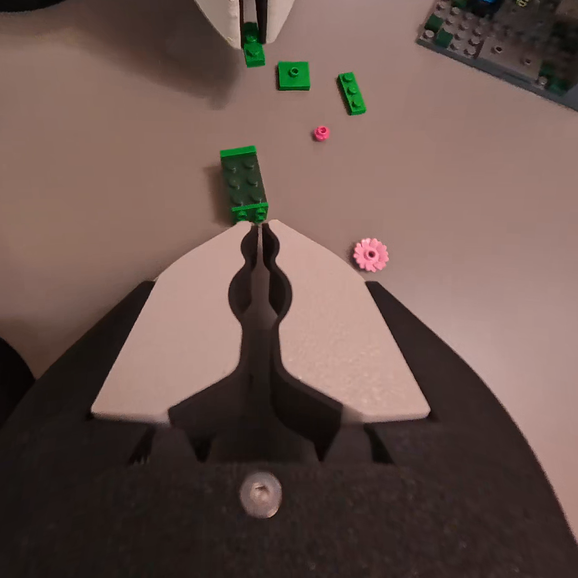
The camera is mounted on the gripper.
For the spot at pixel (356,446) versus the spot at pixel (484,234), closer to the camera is the spot at pixel (356,446).
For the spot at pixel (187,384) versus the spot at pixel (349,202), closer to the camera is the spot at pixel (187,384).
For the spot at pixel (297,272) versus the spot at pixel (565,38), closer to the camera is the spot at pixel (297,272).
